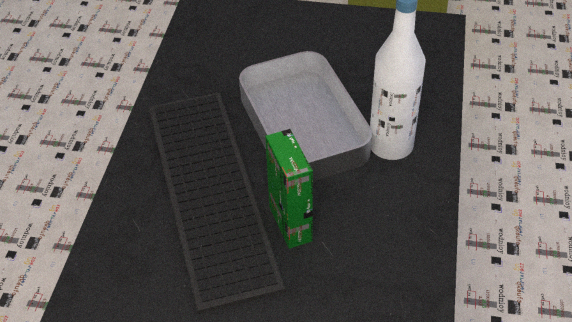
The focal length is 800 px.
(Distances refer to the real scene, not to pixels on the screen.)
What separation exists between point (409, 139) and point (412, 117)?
2.01 inches

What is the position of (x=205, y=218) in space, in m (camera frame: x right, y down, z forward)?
(-0.124, 0.090, 1.241)

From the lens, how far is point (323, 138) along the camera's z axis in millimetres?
1367

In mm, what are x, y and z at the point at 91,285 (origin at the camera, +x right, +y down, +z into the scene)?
(-286, 184, 1179)

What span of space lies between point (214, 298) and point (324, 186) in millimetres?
274

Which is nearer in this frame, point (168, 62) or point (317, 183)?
point (317, 183)

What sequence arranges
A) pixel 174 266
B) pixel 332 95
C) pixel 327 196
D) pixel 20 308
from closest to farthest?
1. pixel 174 266
2. pixel 327 196
3. pixel 332 95
4. pixel 20 308

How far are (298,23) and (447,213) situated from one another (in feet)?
1.753

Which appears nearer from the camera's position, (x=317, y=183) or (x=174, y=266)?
(x=174, y=266)

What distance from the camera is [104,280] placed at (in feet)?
3.889

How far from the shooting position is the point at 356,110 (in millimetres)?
1348

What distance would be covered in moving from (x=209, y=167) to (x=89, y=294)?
0.930ft

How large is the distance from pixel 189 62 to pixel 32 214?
3.205 ft

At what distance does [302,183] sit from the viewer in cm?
111.6

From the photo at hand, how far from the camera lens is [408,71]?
3.921ft

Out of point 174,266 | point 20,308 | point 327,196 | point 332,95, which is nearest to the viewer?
point 174,266

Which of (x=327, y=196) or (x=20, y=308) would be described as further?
(x=20, y=308)

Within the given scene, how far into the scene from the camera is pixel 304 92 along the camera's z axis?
4.741ft

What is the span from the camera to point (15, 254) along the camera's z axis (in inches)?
85.27

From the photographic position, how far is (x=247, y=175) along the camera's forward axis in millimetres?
1302

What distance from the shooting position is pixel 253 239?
1.209 m

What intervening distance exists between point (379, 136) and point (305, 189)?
23.3 centimetres

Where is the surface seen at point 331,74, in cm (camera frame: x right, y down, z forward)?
(8.1, -15.3, 142.0)
